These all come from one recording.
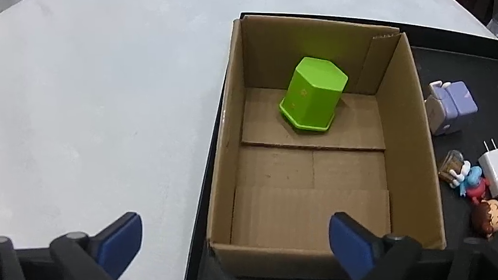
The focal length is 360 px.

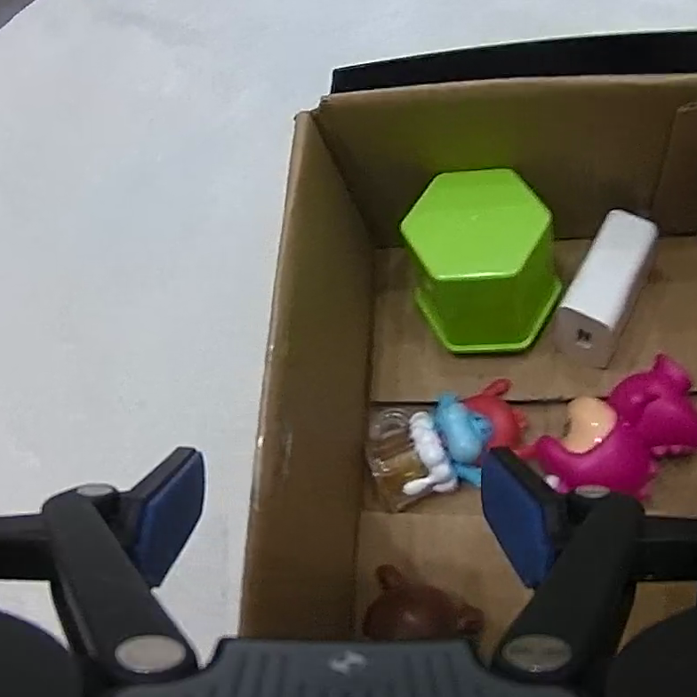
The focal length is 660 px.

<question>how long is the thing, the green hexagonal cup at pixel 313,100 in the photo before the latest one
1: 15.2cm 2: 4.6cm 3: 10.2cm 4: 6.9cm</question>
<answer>4</answer>
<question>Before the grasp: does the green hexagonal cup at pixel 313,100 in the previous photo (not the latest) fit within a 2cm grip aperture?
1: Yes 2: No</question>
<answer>2</answer>
